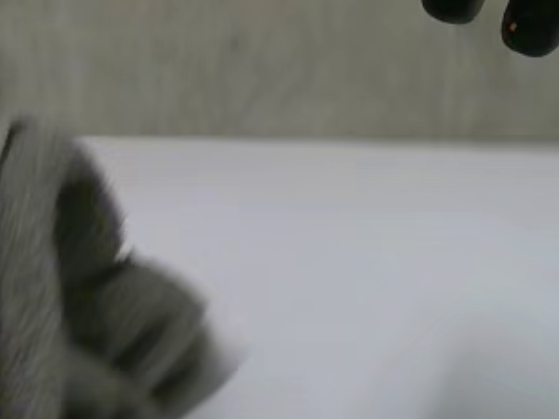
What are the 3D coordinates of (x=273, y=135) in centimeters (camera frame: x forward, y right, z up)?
(74.8, -0.7, 7.5)

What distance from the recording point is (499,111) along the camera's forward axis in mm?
648

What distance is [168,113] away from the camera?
0.797 metres

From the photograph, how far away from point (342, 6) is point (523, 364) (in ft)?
1.334

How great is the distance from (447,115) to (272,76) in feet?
0.578

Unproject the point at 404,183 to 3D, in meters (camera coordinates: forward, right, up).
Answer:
(0.591, 0.099, 0.020)

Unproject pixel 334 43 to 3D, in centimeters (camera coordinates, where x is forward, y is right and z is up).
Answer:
(68.9, 5.1, 15.5)

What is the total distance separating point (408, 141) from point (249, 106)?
16.9 cm

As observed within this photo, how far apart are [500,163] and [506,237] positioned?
0.434 ft

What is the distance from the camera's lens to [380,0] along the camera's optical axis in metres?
0.658

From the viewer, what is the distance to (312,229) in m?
0.531

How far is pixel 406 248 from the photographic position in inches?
19.36

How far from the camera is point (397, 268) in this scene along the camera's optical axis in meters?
0.470

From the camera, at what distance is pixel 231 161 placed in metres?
0.689

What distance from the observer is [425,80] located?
666 mm

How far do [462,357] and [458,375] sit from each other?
0.015 metres

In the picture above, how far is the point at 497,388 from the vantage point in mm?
357
